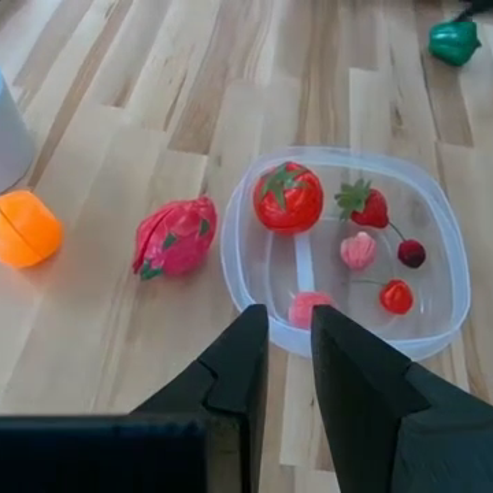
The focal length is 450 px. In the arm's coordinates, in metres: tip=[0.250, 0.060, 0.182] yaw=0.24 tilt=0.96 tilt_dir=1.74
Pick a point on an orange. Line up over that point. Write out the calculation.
Orange: pixel (17, 225)
Spot straight below the gripper: (241, 465)
Error right in the picture ≈ -0.160 m
Error up in the picture ≈ 0.138 m
Picture right, in the arm's axes = (cos(yaw), sin(yaw)) = (cos(0.24), sin(0.24)) = (0.971, 0.238)
Picture up, in the arm's axes = (-sin(yaw), cos(yaw)) = (-0.238, 0.971)
Move = error right · picture right + error up · picture up = -0.160 · (0.971, 0.238) + 0.138 · (-0.238, 0.971) = (-0.188, 0.096) m
New position = tip + move = (0.250, 0.060) + (-0.188, 0.096) = (0.062, 0.156) m
Length of the move = √((-0.188)² + 0.096²) = 0.211 m
Already lined up (within 0.02 m)? 0.211 ≥ 0.02, so no
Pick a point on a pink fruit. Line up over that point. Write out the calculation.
Pink fruit: pixel (358, 245)
Spot straight below the gripper: (241, 465)
Error right in the picture ≈ 0.085 m
Error up in the picture ≈ 0.155 m
Picture right, in the arm's axes = (cos(yaw), sin(yaw)) = (cos(0.24), sin(0.24)) = (0.971, 0.238)
Picture up, in the arm's axes = (-sin(yaw), cos(yaw)) = (-0.238, 0.971)
Move = error right · picture right + error up · picture up = 0.085 · (0.971, 0.238) + 0.155 · (-0.238, 0.971) = (0.046, 0.171) m
New position = tip + move = (0.250, 0.060) + (0.046, 0.171) = (0.296, 0.231) m
Length of the move = √(0.046² + 0.171²) = 0.177 m
Already lined up (within 0.02 m)? 0.177 ≥ 0.02, so no
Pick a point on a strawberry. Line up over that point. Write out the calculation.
Strawberry: pixel (360, 200)
Spot straight below the gripper: (241, 465)
Error right in the picture ≈ 0.091 m
Error up in the picture ≈ 0.197 m
Picture right, in the arm's axes = (cos(yaw), sin(yaw)) = (cos(0.24), sin(0.24)) = (0.971, 0.238)
Picture up, in the arm's axes = (-sin(yaw), cos(yaw)) = (-0.238, 0.971)
Move = error right · picture right + error up · picture up = 0.091 · (0.971, 0.238) + 0.197 · (-0.238, 0.971) = (0.041, 0.213) m
New position = tip + move = (0.250, 0.060) + (0.041, 0.213) = (0.291, 0.273) m
Length of the move = √(0.041² + 0.213²) = 0.217 m
Already lined up (within 0.02 m)? 0.217 ≥ 0.02, so no
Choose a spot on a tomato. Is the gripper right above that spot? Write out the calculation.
Tomato: pixel (288, 192)
Spot straight below the gripper: (241, 465)
Error right in the picture ≈ 0.027 m
Error up in the picture ≈ 0.178 m
Picture right, in the arm's axes = (cos(yaw), sin(yaw)) = (cos(0.24), sin(0.24)) = (0.971, 0.238)
Picture up, in the arm's axes = (-sin(yaw), cos(yaw)) = (-0.238, 0.971)
Move = error right · picture right + error up · picture up = 0.027 · (0.971, 0.238) + 0.178 · (-0.238, 0.971) = (-0.016, 0.179) m
New position = tip + move = (0.250, 0.060) + (-0.016, 0.179) = (0.234, 0.239) m
Length of the move = √((-0.016)² + 0.179²) = 0.180 m
Lined up (within 0.02 m)? 0.180 ≥ 0.02, so no
